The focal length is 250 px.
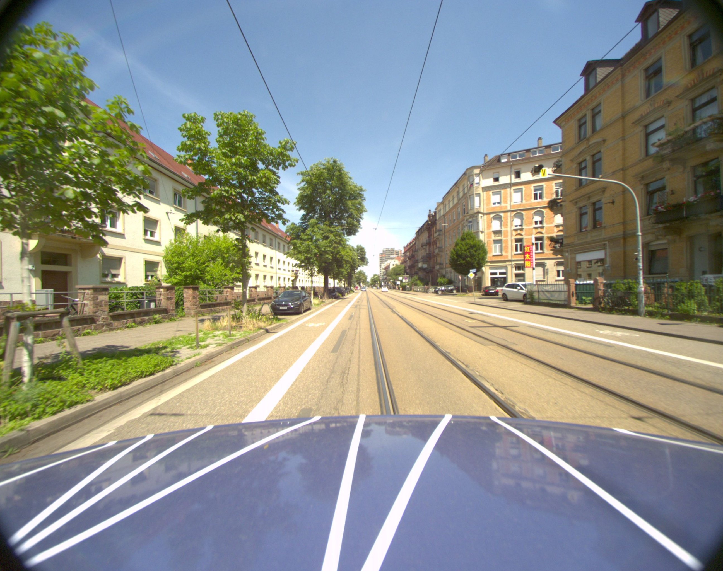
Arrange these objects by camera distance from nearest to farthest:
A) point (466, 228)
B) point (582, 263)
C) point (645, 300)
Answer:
point (645, 300) < point (582, 263) < point (466, 228)

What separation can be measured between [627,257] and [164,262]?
1261 inches

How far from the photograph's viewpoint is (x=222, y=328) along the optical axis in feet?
30.9

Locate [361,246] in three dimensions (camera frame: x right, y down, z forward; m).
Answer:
(-0.36, -11.55, 70.35)

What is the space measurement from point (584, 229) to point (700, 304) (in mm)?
13976

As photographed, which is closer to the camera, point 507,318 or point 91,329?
point 91,329

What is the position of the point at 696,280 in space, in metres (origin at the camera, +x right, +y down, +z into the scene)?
(18.09, -0.41, 13.75)

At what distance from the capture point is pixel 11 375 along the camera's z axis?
344 centimetres

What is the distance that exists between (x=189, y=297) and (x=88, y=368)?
881cm

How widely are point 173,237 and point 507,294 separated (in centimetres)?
2713

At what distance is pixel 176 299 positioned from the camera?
41.9ft

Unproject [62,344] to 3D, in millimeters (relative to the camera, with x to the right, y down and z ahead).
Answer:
(-4550, 848, 3845)

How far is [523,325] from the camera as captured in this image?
11.0m

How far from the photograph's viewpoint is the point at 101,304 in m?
8.36

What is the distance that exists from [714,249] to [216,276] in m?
30.1

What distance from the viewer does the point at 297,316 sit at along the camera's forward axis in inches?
600

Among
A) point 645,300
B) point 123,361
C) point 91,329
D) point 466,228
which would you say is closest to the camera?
point 123,361

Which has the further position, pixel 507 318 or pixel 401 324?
pixel 507 318

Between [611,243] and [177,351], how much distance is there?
25056mm

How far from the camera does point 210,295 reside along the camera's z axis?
15.0 meters

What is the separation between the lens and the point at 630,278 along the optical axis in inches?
653

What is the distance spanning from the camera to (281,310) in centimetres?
1428

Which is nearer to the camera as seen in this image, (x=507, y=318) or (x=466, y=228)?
(x=507, y=318)
